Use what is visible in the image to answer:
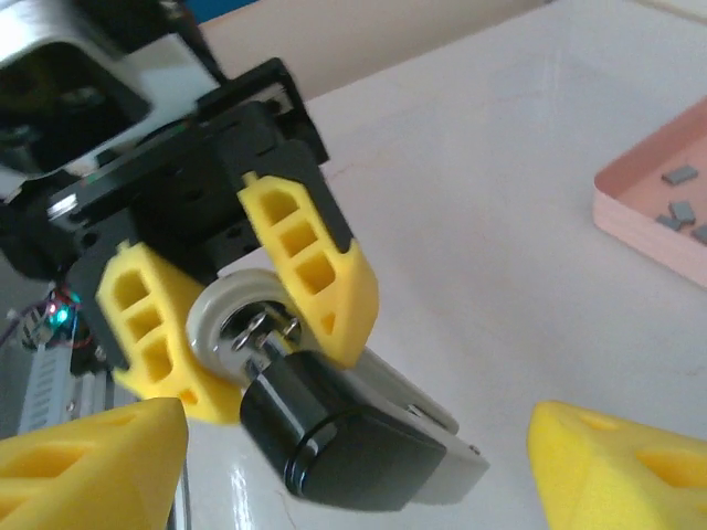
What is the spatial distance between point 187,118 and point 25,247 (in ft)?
0.991

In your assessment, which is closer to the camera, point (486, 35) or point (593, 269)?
point (593, 269)

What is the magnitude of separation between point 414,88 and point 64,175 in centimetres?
43.9

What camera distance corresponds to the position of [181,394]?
128 millimetres

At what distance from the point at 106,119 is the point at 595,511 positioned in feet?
0.443

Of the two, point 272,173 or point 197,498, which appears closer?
point 272,173

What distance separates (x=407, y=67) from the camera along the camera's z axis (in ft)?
2.108

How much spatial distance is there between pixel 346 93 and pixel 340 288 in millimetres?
568

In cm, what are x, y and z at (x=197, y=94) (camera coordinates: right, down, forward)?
(-5.1, -5.6, 14.2)

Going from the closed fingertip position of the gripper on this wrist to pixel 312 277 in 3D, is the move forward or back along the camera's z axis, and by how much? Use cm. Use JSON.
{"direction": "forward", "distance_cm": 4.1}

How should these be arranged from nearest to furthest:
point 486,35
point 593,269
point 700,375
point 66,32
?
point 66,32 < point 700,375 < point 593,269 < point 486,35

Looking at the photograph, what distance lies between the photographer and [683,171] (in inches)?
15.11

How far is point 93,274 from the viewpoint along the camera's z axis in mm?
135

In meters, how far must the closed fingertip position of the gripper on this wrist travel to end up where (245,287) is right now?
0.054

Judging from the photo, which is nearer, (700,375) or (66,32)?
(66,32)

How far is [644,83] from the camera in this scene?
487mm

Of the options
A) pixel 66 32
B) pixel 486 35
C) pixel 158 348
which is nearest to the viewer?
pixel 66 32

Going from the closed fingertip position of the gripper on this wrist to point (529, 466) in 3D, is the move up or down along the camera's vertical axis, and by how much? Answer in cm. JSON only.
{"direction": "down", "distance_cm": 9.2}

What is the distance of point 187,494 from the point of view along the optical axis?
31.0 cm

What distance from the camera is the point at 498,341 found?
12.90 inches

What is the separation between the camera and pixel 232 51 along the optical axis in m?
0.632

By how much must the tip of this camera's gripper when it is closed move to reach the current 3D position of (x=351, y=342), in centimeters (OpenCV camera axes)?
(-0.1, -1.0, 4.0)

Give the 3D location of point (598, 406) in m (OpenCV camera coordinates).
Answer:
(0.162, 0.093, 0.282)

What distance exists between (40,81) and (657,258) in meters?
0.392

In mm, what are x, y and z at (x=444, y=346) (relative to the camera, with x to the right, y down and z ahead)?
(72, 63, 336)

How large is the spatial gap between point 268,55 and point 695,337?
24.73 inches

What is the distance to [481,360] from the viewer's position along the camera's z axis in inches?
12.65
